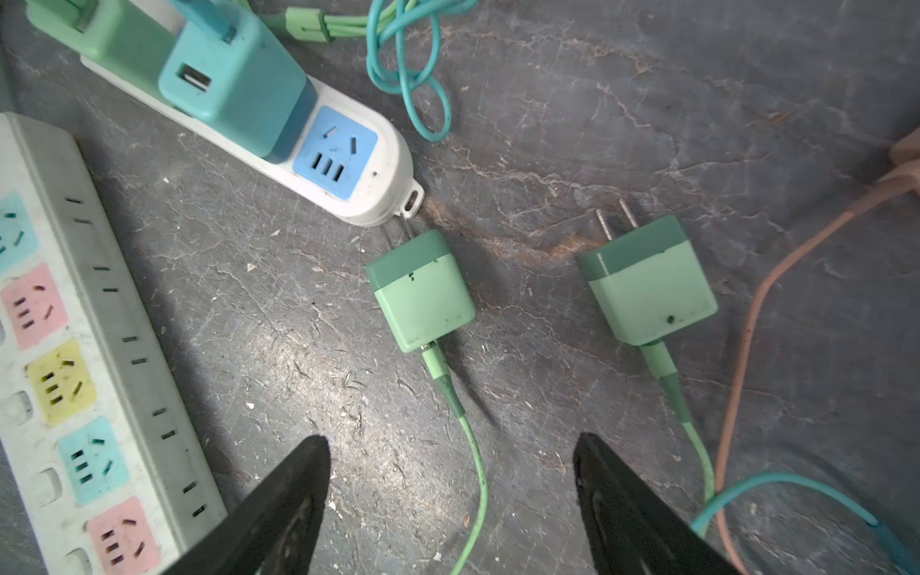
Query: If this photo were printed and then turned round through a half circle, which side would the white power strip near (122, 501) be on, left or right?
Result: right
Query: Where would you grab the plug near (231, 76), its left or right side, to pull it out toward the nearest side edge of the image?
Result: left
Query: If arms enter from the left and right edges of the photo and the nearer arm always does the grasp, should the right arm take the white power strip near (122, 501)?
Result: no
